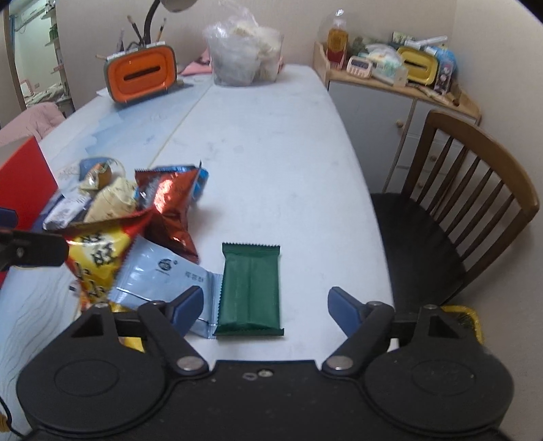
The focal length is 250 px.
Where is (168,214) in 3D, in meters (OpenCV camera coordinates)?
(-0.092, -0.006, 0.214)

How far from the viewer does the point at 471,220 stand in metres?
0.58

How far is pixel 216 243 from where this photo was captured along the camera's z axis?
0.25 meters

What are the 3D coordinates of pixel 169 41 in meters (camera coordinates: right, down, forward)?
(-0.425, -0.768, 0.816)

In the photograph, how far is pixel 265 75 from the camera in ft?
1.99

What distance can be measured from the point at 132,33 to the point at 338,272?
121.3cm

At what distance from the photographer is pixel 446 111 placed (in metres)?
0.64

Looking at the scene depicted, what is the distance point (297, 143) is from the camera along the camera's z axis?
1.276 feet

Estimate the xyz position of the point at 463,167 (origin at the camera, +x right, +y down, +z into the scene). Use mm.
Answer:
(605, -175, 622)

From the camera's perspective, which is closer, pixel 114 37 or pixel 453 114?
pixel 453 114

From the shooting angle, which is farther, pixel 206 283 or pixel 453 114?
pixel 453 114

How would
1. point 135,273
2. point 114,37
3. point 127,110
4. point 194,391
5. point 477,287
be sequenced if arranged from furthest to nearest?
point 114,37 > point 477,287 > point 127,110 > point 135,273 > point 194,391

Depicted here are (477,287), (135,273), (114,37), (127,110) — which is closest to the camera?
(135,273)

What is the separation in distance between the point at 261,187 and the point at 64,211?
264 mm

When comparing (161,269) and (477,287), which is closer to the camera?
(161,269)

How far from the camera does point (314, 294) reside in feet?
0.70

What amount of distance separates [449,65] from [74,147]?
3.932ft

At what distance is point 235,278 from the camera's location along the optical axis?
8.23 inches

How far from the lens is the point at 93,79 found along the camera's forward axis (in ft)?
2.92

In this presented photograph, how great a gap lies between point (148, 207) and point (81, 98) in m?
1.34

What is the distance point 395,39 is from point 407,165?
529 millimetres

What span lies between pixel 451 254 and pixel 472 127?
386 mm

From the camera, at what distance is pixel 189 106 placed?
50.7 cm
